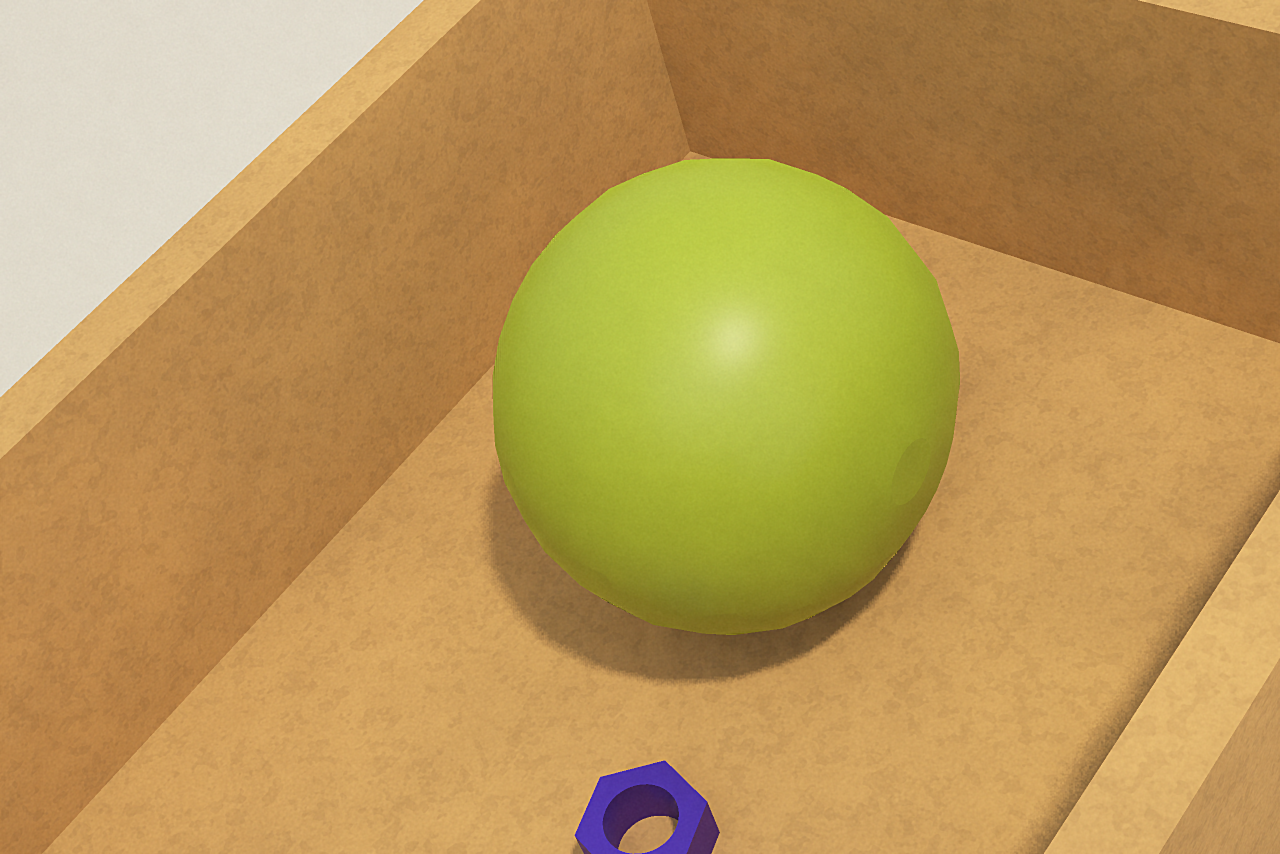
Judging from the image, how far is the spot at pixel (x=1003, y=74) from the spot at pixel (x=927, y=581)?
A. 9.3 centimeters
B. 3.4 centimeters
C. 2.1 centimeters
D. 5.6 centimeters
A
Judging from the image, how far is the spot at pixel (x=913, y=809) from the spot at pixel (x=1038, y=488)?
A. 14.4 centimeters
B. 30.7 centimeters
C. 3.2 centimeters
D. 6.8 centimeters
D
Judging from the image, how far is the spot at pixel (x=276, y=735) from the spot at pixel (x=433, y=244)?
A. 9.8 centimeters
B. 15.3 centimeters
C. 6.2 centimeters
D. 4.0 centimeters
A
Find the depth of the spot at pixel (x=927, y=581).
A. 59.5 centimeters
B. 34.8 centimeters
B
Give me the range from the camera to the spot at pixel (x=1003, y=74).
A. 17.5 centimeters
B. 35.8 centimeters
B
Estimate the camera's range to the spot at pixel (x=1136, y=7).
A. 16.3 centimeters
B. 32.7 centimeters
C. 23.1 centimeters
D. 11.6 centimeters
B
Of the spot at pixel (x=913, y=809) and the spot at pixel (x=433, y=244), which lies nearer to the camera?
A. the spot at pixel (x=913, y=809)
B. the spot at pixel (x=433, y=244)
A
